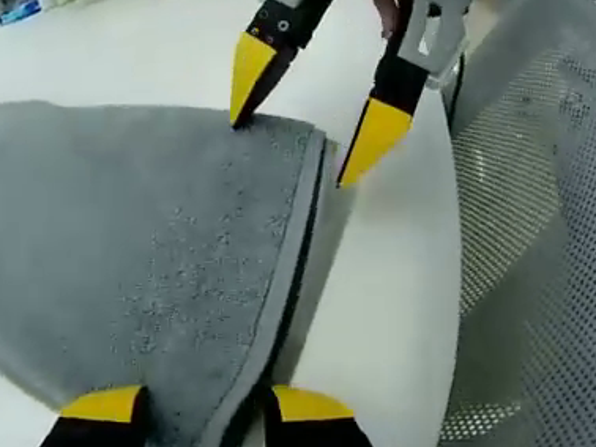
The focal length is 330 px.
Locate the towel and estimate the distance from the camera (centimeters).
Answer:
[104, 247], 13.5 centimeters

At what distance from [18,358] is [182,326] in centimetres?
8.1

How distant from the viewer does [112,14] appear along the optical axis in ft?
1.319

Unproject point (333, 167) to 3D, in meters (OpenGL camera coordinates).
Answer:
(0.022, 0.034, -0.204)

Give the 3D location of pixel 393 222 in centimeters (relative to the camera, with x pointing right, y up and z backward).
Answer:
(5.4, 0.1, -18.3)

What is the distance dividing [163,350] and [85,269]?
54 millimetres

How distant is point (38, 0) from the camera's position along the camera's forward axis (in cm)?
48.8

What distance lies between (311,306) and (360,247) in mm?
42

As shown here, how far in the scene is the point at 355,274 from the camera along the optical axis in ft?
0.529

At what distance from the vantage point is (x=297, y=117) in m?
0.232

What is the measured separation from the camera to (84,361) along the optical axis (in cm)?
10.6

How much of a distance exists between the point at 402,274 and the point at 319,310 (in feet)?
0.159

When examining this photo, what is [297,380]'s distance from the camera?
0.423 ft

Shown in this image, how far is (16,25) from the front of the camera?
0.478 meters

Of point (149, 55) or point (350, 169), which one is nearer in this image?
point (350, 169)

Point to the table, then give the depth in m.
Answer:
[183, 36], 0.321 m

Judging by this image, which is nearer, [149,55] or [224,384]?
[224,384]

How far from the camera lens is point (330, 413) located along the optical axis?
0.087 m

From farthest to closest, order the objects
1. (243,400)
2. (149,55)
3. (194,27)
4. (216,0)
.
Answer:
(216,0), (194,27), (149,55), (243,400)
